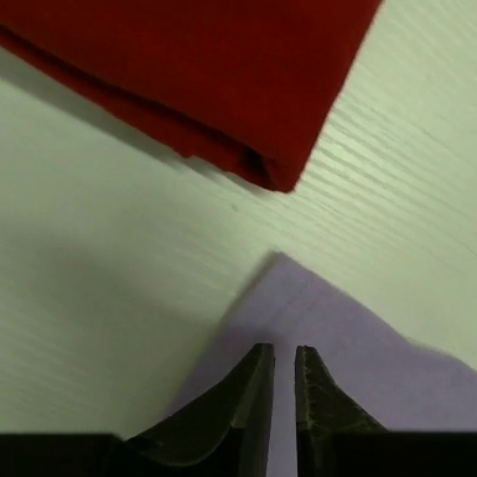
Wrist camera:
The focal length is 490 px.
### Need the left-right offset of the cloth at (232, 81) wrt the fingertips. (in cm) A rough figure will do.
Left by 1 cm.

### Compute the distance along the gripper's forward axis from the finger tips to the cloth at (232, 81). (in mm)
29 mm.

